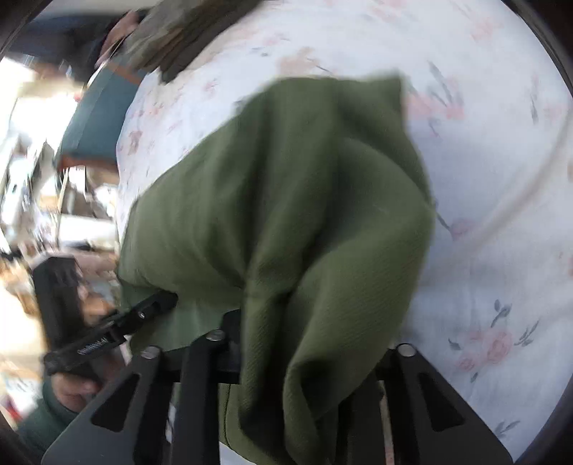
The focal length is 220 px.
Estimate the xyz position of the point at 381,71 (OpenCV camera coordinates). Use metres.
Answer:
(0.071, -0.116, 0.108)

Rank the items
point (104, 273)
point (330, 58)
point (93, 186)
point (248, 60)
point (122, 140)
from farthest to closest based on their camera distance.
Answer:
point (104, 273), point (93, 186), point (122, 140), point (248, 60), point (330, 58)

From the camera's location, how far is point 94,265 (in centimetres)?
116.5

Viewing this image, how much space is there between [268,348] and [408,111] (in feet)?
0.475

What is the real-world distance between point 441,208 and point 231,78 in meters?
0.254

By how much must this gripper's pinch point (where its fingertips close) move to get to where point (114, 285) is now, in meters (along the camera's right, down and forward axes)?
(-1.243, 0.324, 1.161)

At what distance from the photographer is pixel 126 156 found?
0.416 m

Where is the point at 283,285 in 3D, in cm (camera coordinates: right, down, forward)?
(0.1, 1.8, 8.4)

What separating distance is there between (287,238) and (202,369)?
0.186 feet

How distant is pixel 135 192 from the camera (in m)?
0.352

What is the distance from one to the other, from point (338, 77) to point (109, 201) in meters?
3.139

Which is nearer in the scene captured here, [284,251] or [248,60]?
[284,251]

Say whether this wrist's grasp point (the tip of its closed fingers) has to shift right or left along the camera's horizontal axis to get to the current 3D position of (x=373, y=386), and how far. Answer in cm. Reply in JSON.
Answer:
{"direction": "right", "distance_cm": 2.9}

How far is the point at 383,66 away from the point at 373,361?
173 mm

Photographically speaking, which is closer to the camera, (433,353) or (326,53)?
(433,353)

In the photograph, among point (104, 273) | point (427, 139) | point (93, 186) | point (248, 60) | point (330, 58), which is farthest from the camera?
point (104, 273)

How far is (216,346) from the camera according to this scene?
75 millimetres

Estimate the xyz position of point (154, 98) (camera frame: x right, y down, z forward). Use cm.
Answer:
(-28.4, -31.8, 36.9)

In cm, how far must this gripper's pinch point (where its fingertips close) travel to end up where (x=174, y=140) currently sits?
27.7

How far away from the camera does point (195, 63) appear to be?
0.929ft

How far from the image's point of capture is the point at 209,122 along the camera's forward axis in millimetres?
221

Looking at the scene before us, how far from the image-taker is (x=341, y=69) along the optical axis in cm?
12.7

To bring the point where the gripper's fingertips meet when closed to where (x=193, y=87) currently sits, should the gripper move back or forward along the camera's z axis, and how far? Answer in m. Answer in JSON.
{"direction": "forward", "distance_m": 0.140}

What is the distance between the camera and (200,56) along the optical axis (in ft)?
0.914

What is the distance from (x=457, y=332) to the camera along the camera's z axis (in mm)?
79

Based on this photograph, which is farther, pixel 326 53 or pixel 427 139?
pixel 326 53

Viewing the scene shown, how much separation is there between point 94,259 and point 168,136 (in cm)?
147.7
